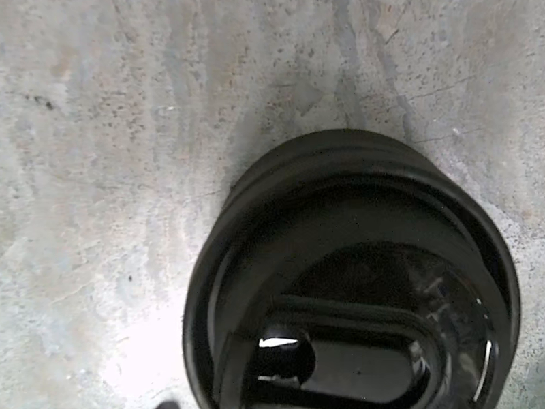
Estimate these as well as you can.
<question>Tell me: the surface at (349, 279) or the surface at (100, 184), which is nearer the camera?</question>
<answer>The surface at (349, 279).</answer>
